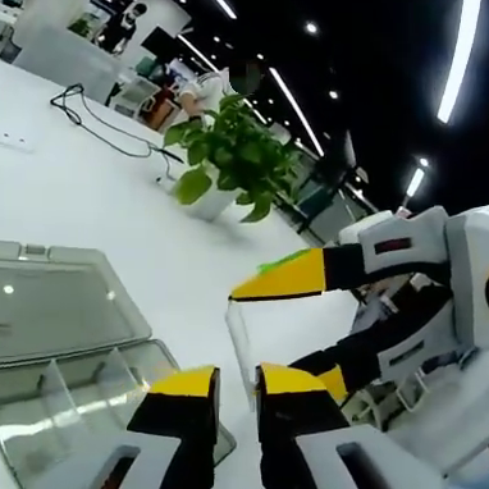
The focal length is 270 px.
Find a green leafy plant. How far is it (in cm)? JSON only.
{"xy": [252, 164], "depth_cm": 58.0}
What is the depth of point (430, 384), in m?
1.86
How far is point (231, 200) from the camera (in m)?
0.69
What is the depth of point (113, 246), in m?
0.34
